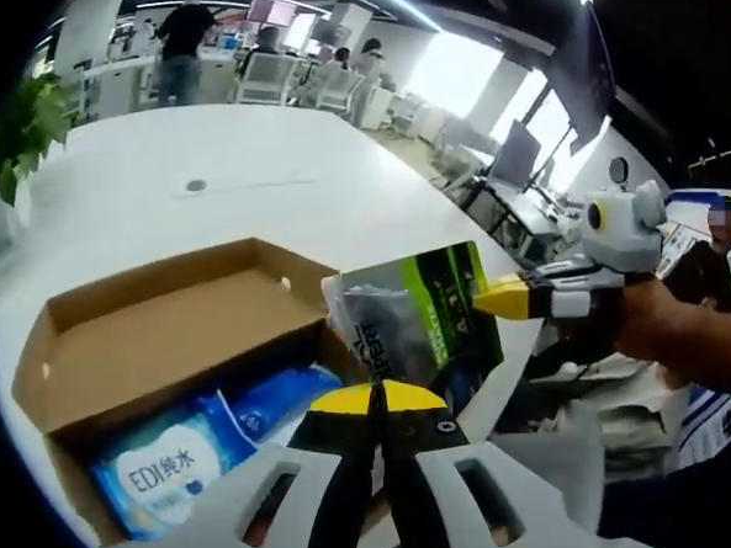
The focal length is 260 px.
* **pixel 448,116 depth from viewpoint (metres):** 4.12
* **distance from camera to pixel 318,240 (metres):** 0.42
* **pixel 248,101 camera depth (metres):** 1.81
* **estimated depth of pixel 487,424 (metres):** 0.29
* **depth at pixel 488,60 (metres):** 3.29
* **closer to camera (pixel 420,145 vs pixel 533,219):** pixel 533,219
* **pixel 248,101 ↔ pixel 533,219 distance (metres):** 2.41
